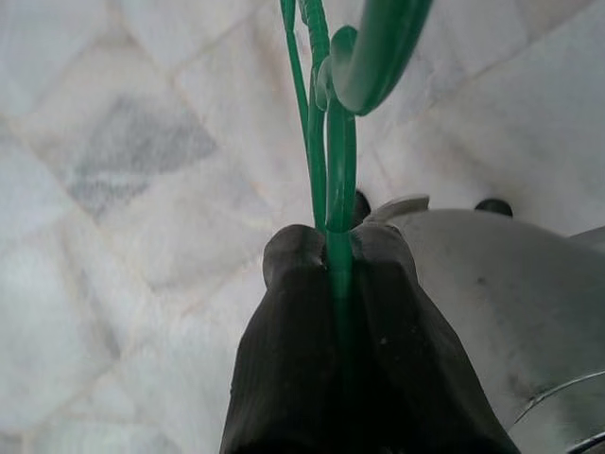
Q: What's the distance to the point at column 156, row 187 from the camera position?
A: 61.3 cm
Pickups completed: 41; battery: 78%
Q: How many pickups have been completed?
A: 41 pickups
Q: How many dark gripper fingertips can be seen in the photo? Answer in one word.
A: Two
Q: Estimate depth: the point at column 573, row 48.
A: 57.4 cm
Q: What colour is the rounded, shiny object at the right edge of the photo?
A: Silver-grey
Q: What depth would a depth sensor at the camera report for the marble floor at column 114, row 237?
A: 62.8 cm
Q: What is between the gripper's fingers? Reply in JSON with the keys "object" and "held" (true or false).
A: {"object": "green hooked wire or hanger", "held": true}
